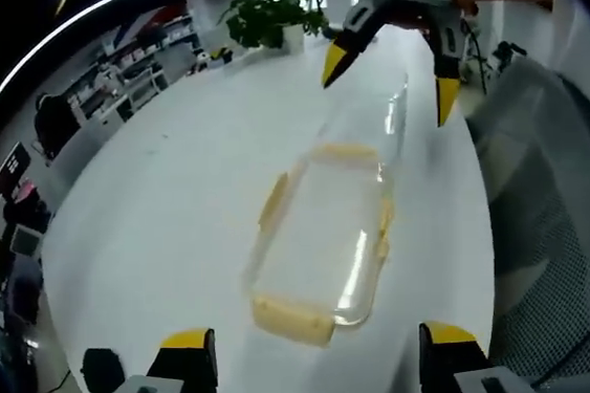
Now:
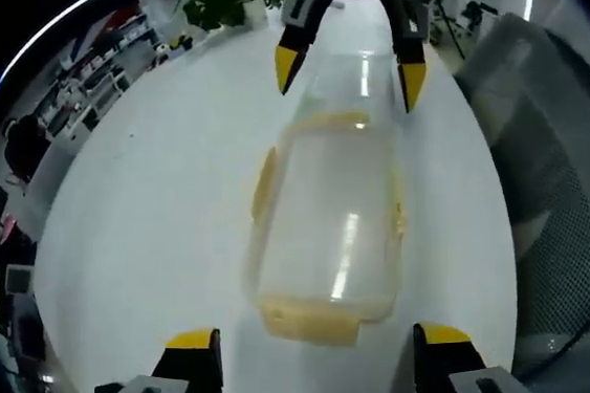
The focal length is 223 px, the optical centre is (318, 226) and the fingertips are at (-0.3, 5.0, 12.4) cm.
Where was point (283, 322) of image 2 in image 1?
[268, 315]
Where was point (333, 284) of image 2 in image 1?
[319, 292]
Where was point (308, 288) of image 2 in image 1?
[297, 293]
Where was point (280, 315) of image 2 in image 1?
[265, 308]
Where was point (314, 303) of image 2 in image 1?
[299, 304]
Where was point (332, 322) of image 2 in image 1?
[312, 322]
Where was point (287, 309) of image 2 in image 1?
[274, 304]
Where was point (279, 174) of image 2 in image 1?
[289, 194]
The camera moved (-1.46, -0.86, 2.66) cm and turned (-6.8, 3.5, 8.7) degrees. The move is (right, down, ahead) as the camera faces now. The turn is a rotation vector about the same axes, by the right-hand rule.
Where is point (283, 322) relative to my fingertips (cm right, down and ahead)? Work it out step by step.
In image 1: (268, 315)
Lens distortion: small
Corrected for the turn = (268, 315) rotated by (6.8, -3.5, -8.7) degrees = (268, 294)
Shift in y = 294 − 322 = -28 px
Pixels from centre = 294 − 226 = 68 px
Depth = (focal length × move down − pixels from centre × move ahead) / shift = (223 × (-0.86) − 68 × 2.66) / (-28) = (-191.78 − 180.88) / (-28) = -372.66 / (-28) = 13.3 cm
Right of the camera ≈ -2.2 cm
Down from the camera ≈ 6.1 cm
From the fingertips = (right, down, depth) − fingertips = (-2.2, 6.1, 13.3) − (-0.3, 5.0, 12.4) = (-1.9, 1.1, 0.9) cm
Is that point where the fingertips would close? maybe
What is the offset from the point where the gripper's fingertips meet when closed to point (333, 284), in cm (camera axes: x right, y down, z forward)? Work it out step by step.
In image 1: (319, 292)
Lens distortion: small
Corrected for the turn = (319, 292) rotated by (6.8, -3.5, -8.7) degrees = (313, 264)
Shift in x = 313 − 333 = -20 px
Pixels from centre = 313 − 318 = -5 px
Depth = (focal length × move right − pixels from centre × move ahead) / shift = (223 × (-1.46) − (-5) × 2.66) / (-20) = (-325.58 − (-13.3)) / (-20) = -312.28 / (-20) = 15.6 cm
Right of the camera = (x − centre x) × depth / focal length = (333 − 318) × 15.6 / 223 = 1.0 cm
Down from the camera = (y − centre y) × depth / focal length = (284 − 226) × 15.6 / 223 = 4.1 cm
From the fingertips = (right, down, depth) − fingertips = (1.0, 4.1, 15.6) − (-0.3, 5.0, 12.4) = (1.3, -0.9, 3.2) cm
Is that point where the fingertips would close? no
